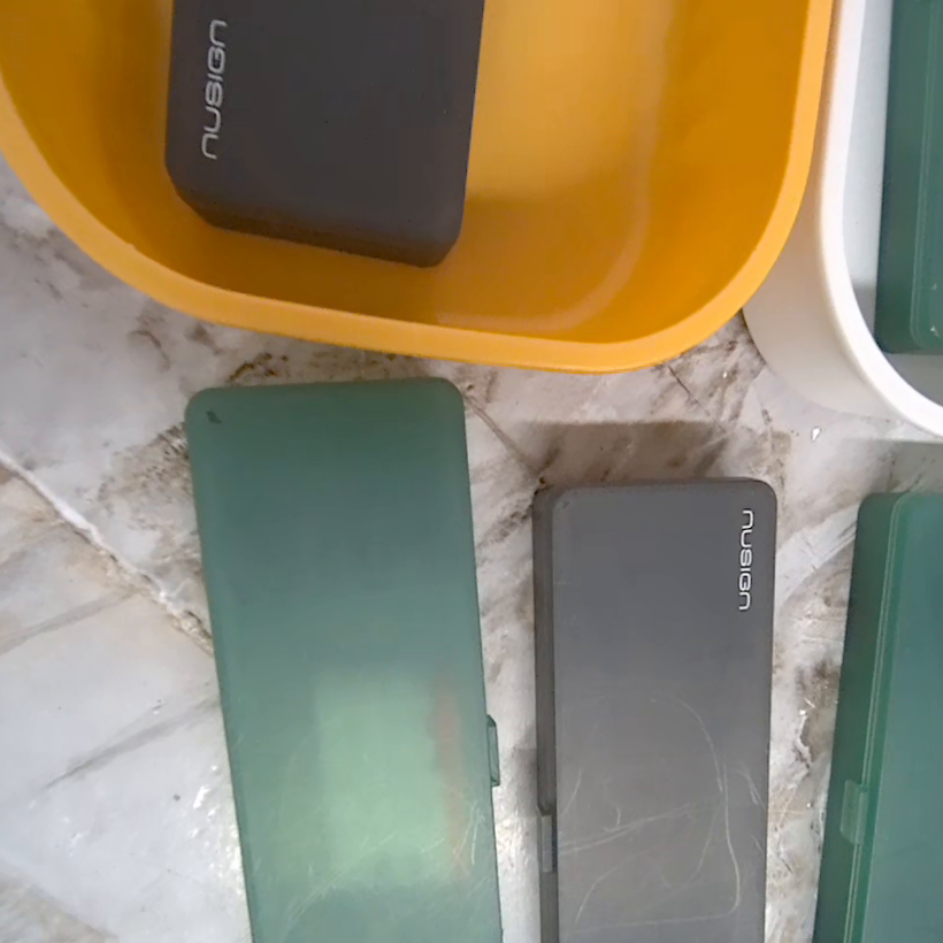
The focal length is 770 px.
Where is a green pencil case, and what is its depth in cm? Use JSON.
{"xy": [327, 470], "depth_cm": 19.3}
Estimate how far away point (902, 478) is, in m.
0.26
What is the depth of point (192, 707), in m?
0.22
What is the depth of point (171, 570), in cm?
21.1
